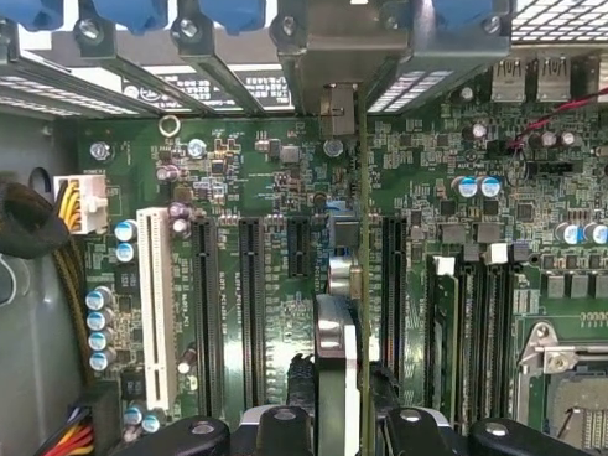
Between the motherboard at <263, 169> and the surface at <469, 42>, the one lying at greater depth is the motherboard at <263, 169>.
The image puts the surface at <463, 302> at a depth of 21.3 cm.
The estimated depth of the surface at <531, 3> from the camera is 12.8 cm.
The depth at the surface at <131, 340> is 21.9 cm.
